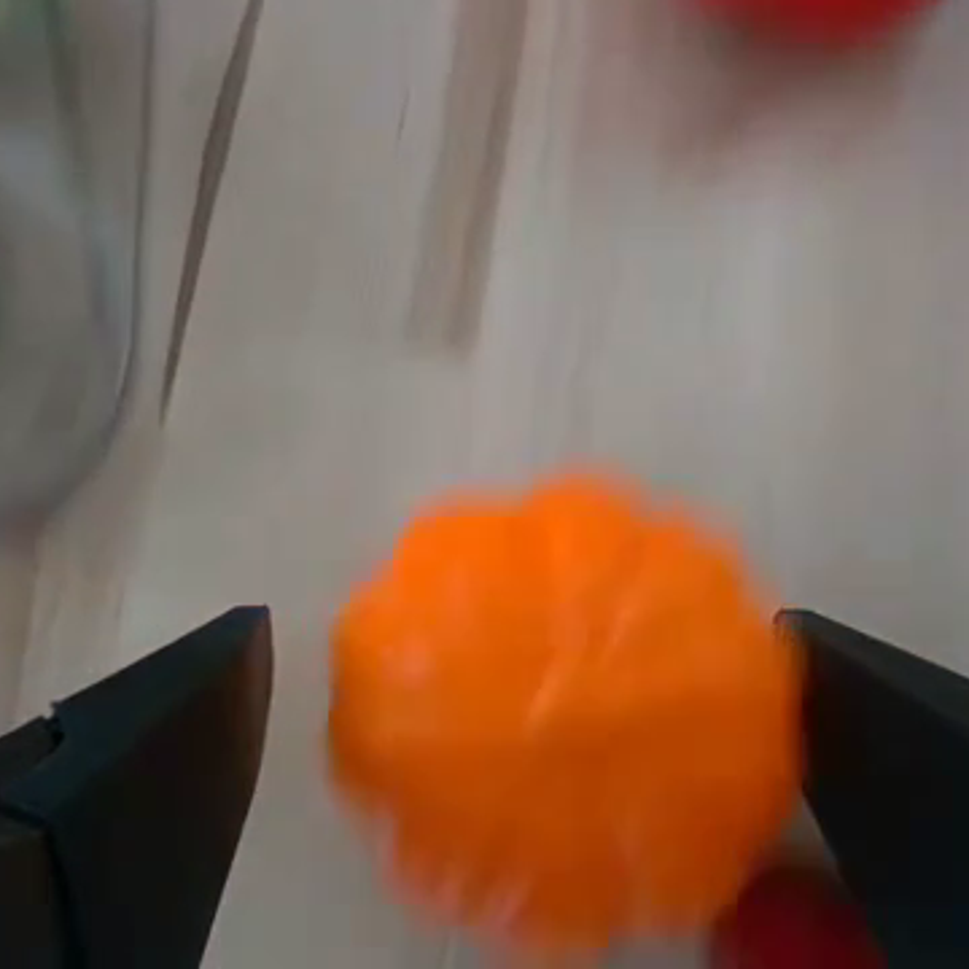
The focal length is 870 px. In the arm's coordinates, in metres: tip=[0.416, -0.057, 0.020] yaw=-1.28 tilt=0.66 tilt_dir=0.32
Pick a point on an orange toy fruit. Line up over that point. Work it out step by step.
Orange toy fruit: pixel (563, 714)
Spot straight below the gripper: (524, 645)
Error right in the picture ≈ 0.002 m
Error up in the picture ≈ -0.010 m
Picture right, in the arm's axes = (cos(yaw), sin(yaw)) = (cos(-1.28), sin(-1.28)) = (0.287, -0.958)
Picture up, in the arm's axes = (-sin(yaw), cos(yaw)) = (0.958, 0.287)
Move = error right × picture right + error up × picture up = 0.002 × (0.287, -0.958) + (-0.010) × (0.958, 0.287) = (-0.009, -0.005) m
Target = tip + move = (0.416, -0.057) + (-0.009, -0.005) = (0.407, -0.062) m
Length of the move = √((-0.009)² + (-0.005)²) = 0.010 m
Lined up already (within 0.02 m)? 0.010 < 0.02, so yes
